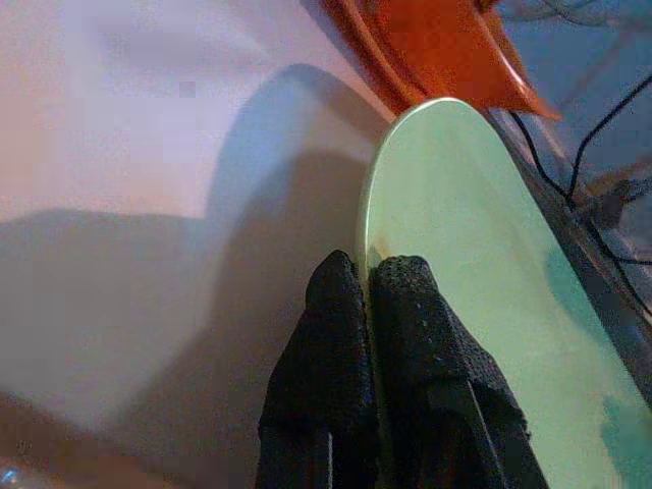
Question: does the point at [598, 426] exceed 40 centimeters in distance from the camera
Answer: No

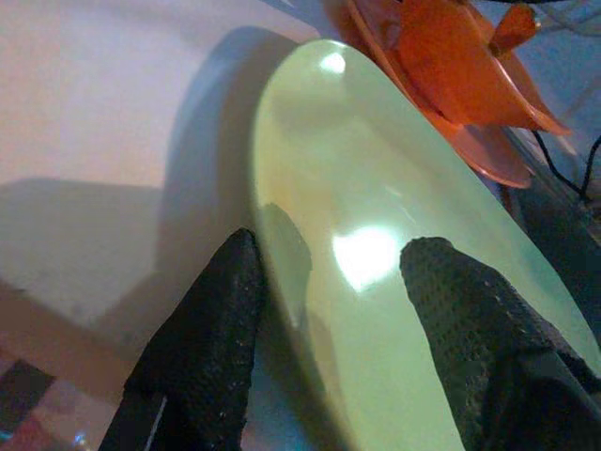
Question: does the point at [419, 271] exceed 5 centimeters in distance from the camera
Answer: Yes

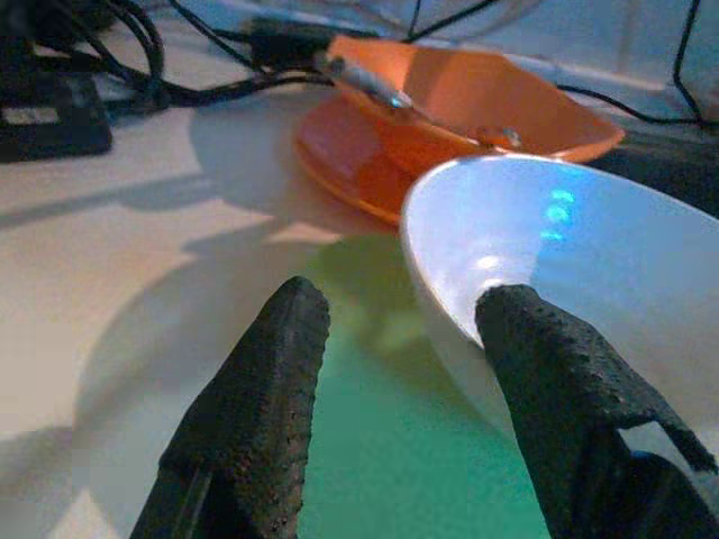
Question: does the point at [671, 137] exceed 80 centimeters in distance from the camera
Answer: No

